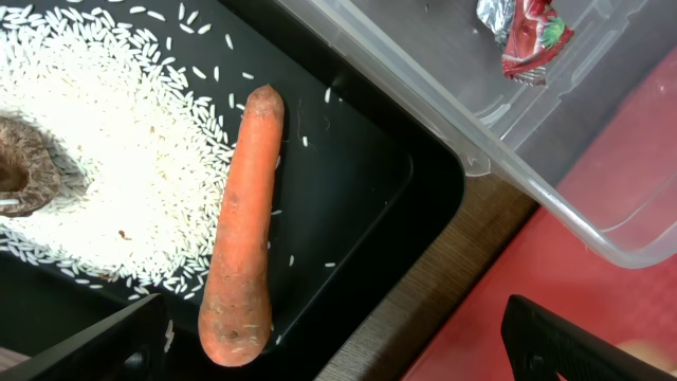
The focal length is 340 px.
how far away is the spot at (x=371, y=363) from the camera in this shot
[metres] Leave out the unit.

0.250

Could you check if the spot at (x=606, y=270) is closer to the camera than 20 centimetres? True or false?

false

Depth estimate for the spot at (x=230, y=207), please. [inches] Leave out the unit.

6.5

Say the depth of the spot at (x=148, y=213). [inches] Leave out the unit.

7.0

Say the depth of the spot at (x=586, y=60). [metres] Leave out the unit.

0.191

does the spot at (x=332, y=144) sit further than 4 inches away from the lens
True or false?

true

